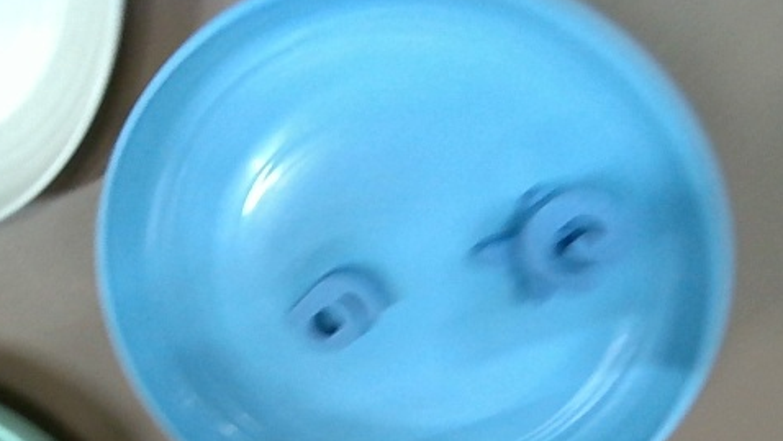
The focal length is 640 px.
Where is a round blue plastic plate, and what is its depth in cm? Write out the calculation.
Pixel: (364, 118)
Opposite edges: (108, 170), (726, 313)
Apparent span = sqrt((726 - 108)^2 + (313 - 170)^2) = 634 px
Real span ≈ 19.2 cm
Distance = focal length * real span / apparent span = 640 * 19.2 / 634 = 19.4 cm
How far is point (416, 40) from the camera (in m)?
0.18
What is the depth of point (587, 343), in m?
0.21
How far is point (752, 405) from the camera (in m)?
0.23
